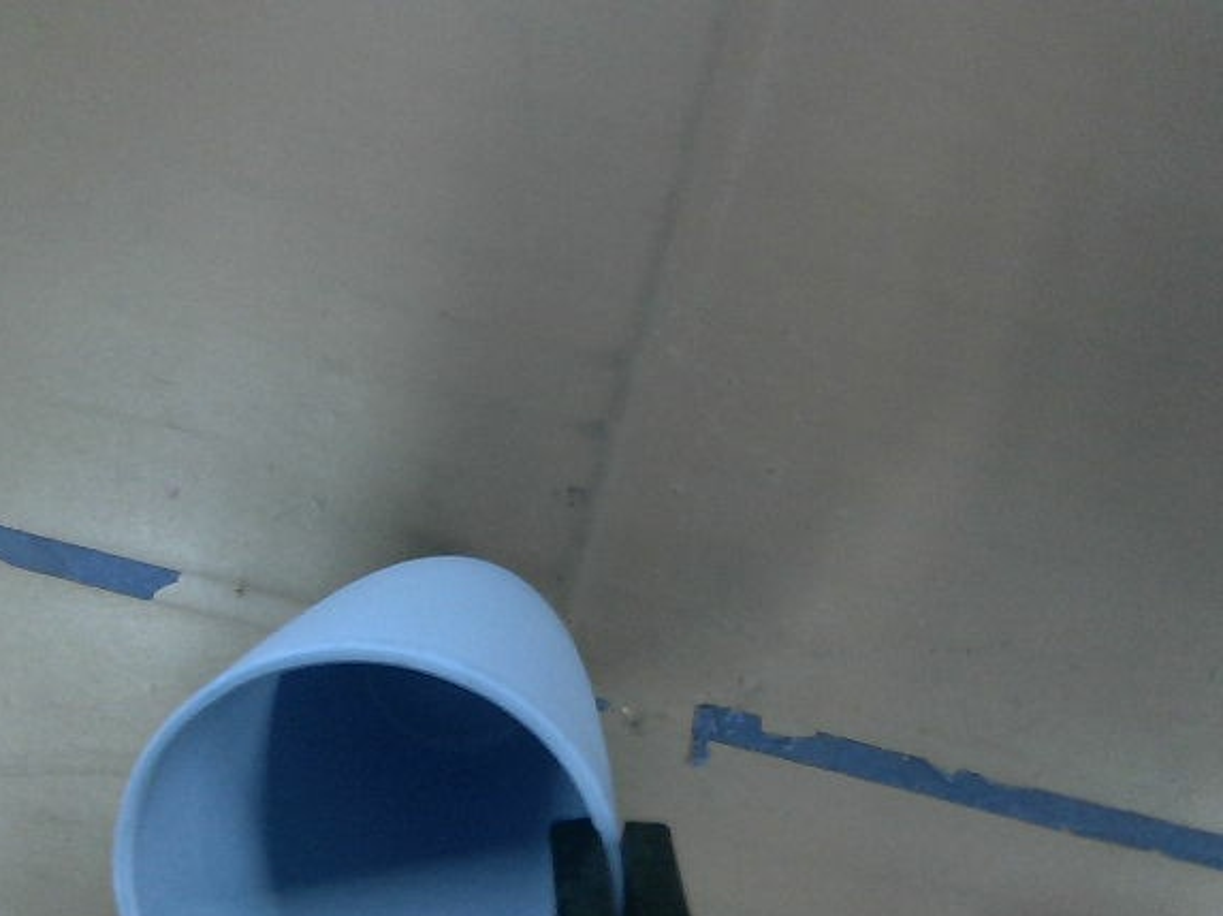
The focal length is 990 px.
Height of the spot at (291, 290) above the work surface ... 0.0 cm.
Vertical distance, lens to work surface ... 26.9 cm.
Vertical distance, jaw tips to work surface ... 11.5 cm.
